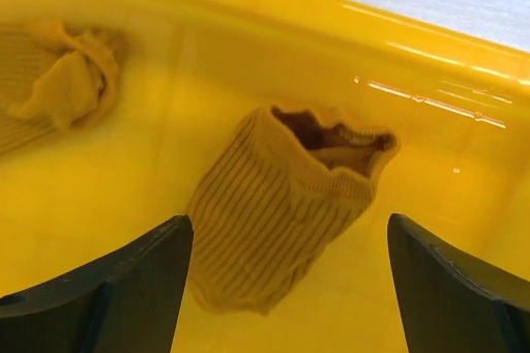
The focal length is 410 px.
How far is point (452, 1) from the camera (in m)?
0.174
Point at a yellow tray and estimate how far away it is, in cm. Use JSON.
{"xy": [502, 167], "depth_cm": 18.4}
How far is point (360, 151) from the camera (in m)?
0.157
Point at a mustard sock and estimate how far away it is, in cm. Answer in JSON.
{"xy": [45, 87], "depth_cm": 16.6}
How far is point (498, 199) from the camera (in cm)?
18.8
